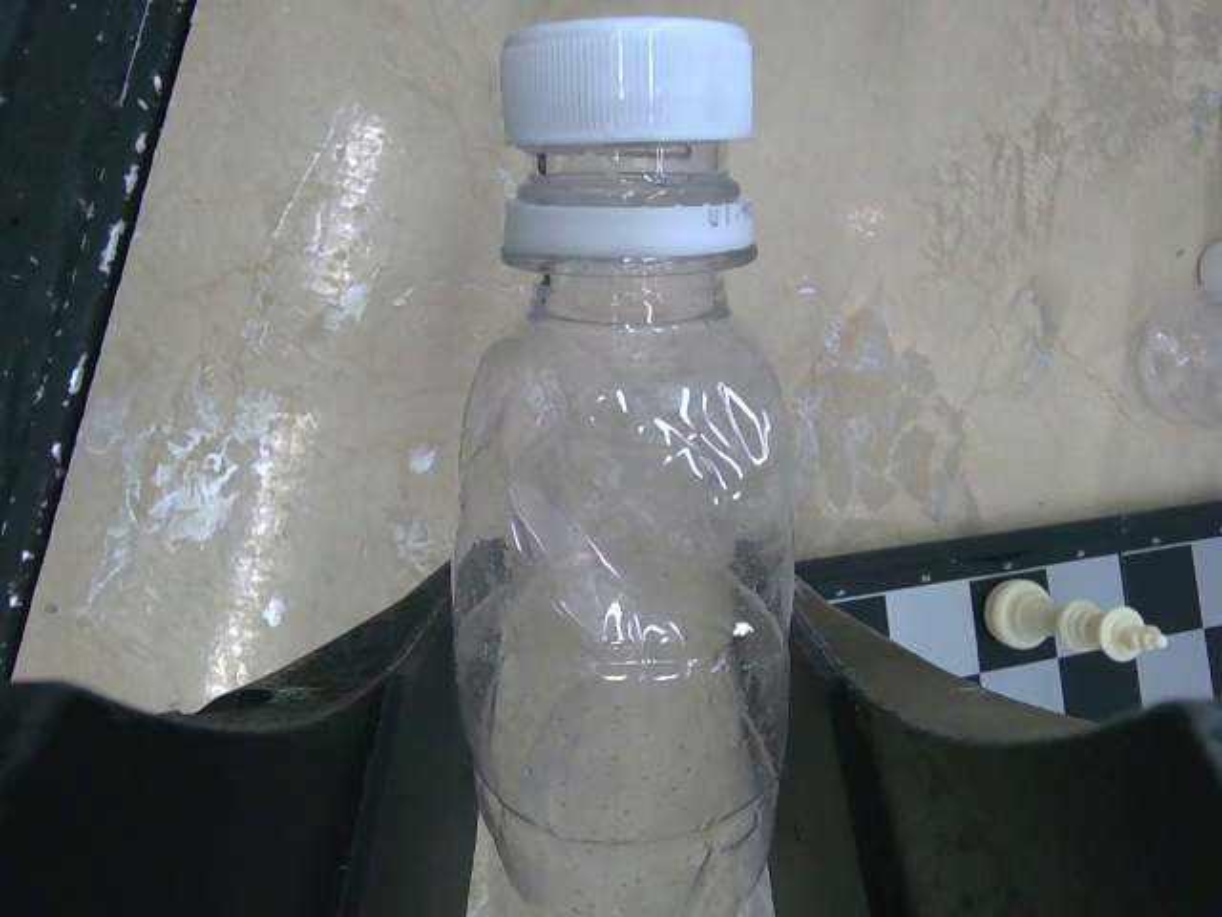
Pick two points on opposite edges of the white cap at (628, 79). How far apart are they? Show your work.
Physical size ≈ 2.8 cm
Endpoints: (503, 84), (751, 76)
Size in the image = √((751 − 503)² + (84 − 76)²) = 248 px
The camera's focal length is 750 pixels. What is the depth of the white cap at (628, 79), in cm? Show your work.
Depth = focal length × physical size ÷ size in the image = 750 × 2.8 ÷ 248 = 8.5 cm
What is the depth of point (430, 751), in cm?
8.9
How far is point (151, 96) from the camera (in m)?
0.248
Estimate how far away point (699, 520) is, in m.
0.088
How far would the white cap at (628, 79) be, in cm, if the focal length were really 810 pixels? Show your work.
Depth = focal length × physical size ÷ size in the image = 810 × 2.8 ÷ 248 = 9.1 cm
